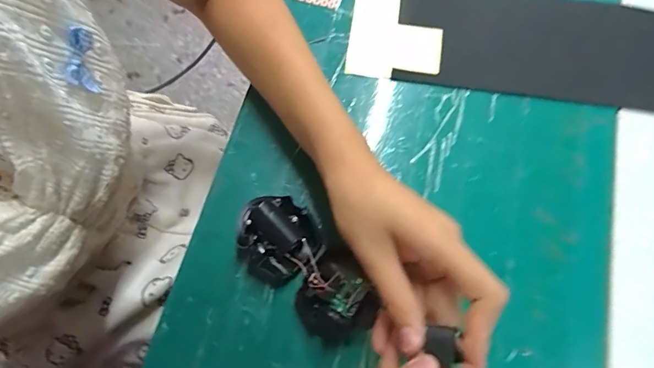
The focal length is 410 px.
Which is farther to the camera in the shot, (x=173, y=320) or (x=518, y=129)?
(x=518, y=129)

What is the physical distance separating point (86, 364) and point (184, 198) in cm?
18.9

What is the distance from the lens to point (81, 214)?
0.921 ft

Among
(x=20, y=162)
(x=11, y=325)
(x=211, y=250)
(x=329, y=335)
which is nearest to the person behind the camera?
(x=20, y=162)

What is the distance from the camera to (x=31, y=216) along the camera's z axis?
245 millimetres

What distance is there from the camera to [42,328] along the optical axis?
0.389 metres

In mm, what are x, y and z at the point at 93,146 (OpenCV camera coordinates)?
(-149, -24, 262)

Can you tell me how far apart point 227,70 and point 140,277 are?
34.58 inches

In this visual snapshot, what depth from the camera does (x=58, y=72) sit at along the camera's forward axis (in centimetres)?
23.5

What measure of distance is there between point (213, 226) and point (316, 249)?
8.1 cm

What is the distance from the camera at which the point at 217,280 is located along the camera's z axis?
0.974ft

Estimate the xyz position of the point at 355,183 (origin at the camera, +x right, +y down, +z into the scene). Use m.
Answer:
(0.017, 0.000, 0.242)

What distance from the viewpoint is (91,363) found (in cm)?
40.9

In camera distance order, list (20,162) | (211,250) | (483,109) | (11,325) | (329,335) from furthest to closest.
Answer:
(11,325)
(483,109)
(211,250)
(329,335)
(20,162)

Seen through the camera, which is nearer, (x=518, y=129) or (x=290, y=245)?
(x=290, y=245)

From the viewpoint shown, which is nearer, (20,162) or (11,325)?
(20,162)

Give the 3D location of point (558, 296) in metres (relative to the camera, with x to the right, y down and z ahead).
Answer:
(0.162, 0.079, 0.287)

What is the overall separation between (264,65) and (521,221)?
8.83 inches

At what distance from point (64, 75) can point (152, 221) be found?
0.231 m

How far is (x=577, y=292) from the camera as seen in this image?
0.286 m

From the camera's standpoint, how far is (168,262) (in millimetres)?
429

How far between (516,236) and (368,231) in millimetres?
138

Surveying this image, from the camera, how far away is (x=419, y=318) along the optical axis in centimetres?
21.3
